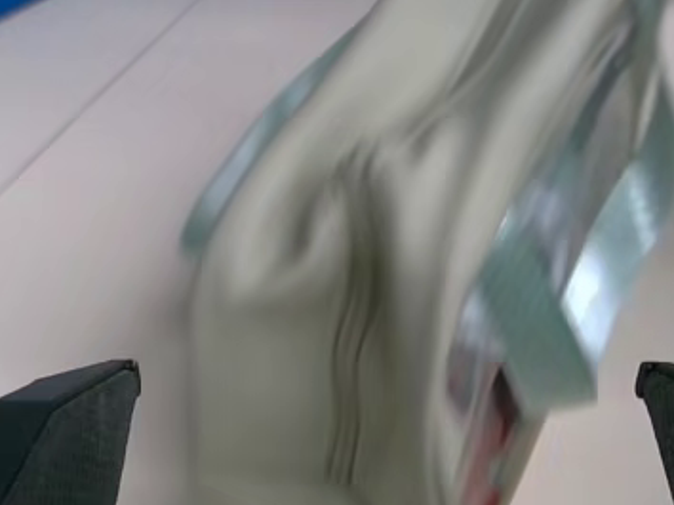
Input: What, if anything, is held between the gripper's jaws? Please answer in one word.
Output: Nothing
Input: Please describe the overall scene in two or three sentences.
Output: A pale, soft item with a stitched seam and greenish-blue edging lies on a light-coloured surface, with a transparent section along its right side. Dark gripper fingers are visible at the lower left and right edges, and the image is somewhat blurred.
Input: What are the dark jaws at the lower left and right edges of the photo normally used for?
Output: They are normally used for grasping and holding objects.
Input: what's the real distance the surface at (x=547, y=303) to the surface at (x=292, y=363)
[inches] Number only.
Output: 2.9
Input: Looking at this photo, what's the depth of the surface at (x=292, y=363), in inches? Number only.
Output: 7.4
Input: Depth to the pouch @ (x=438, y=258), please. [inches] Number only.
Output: 6.7
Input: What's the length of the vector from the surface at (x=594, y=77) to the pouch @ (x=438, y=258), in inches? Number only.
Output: 4.2
